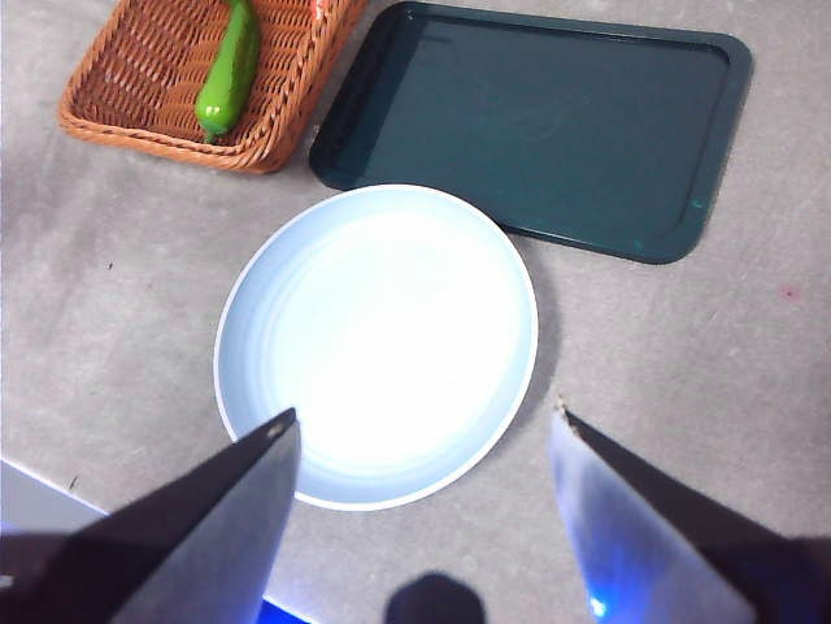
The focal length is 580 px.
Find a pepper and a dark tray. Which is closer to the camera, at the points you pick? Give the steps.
Pepper: at (223, 96), depth ≈ 42.7 cm
Dark tray: at (584, 133), depth ≈ 38.1 cm
Comparison: 38.1 < 42.7
Closer: dark tray
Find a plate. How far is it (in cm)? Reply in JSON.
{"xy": [379, 317], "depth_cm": 37.5}
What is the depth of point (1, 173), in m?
0.519
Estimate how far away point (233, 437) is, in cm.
34.1
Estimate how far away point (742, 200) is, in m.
0.342
